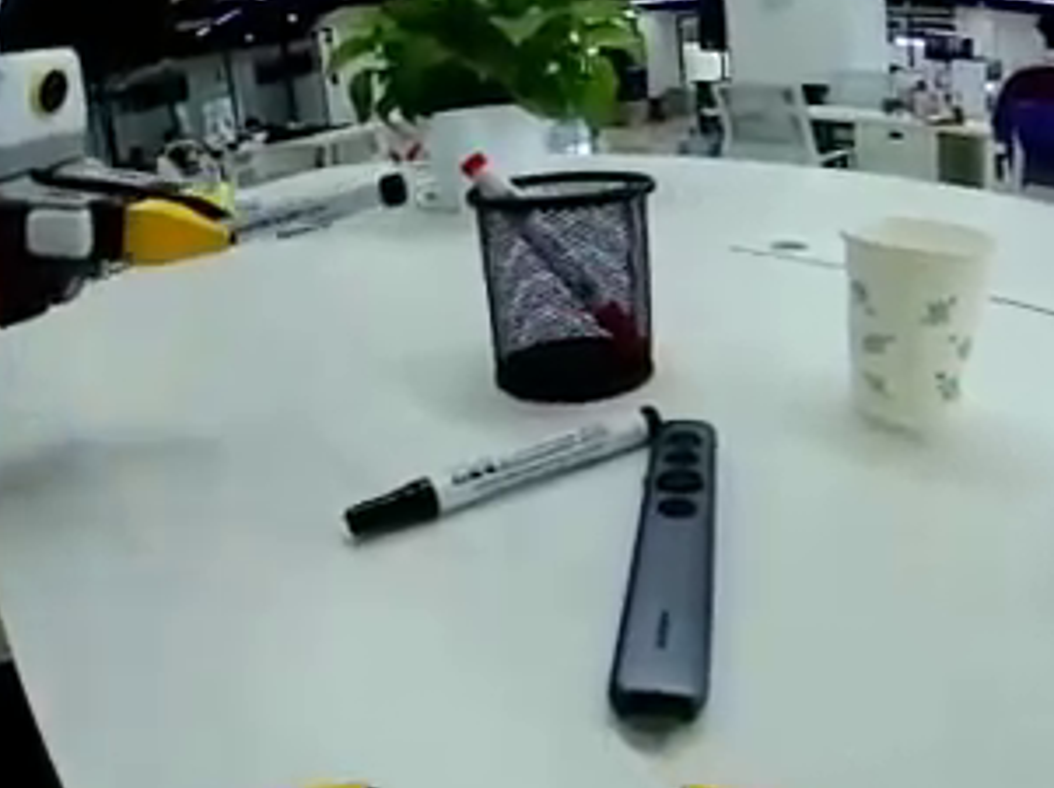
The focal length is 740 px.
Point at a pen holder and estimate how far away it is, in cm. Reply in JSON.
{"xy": [565, 239], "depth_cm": 31.2}
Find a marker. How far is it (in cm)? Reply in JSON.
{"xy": [604, 439], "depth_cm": 29.2}
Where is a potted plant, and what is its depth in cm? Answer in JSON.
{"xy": [481, 54], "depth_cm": 71.5}
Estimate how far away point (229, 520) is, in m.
0.287
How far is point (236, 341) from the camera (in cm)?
51.0
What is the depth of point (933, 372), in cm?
26.8
